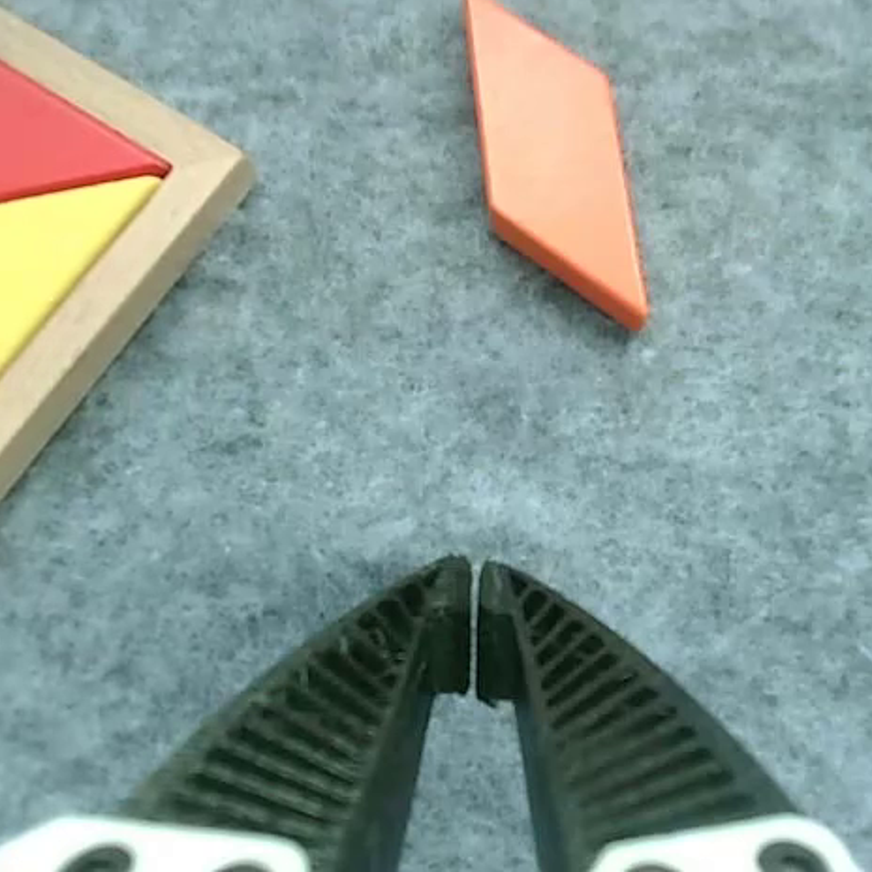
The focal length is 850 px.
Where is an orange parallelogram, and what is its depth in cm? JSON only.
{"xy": [560, 205], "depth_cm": 15.2}
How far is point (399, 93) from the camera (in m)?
0.169
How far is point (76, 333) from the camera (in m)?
0.148
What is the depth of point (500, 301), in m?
0.157
